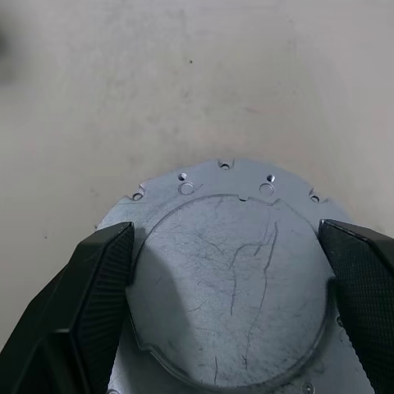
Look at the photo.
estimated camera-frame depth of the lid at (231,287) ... 8.9cm
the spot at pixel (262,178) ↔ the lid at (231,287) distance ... 3.7cm
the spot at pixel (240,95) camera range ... 16.7cm
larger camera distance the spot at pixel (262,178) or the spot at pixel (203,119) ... the spot at pixel (203,119)
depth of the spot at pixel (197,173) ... 10.6cm
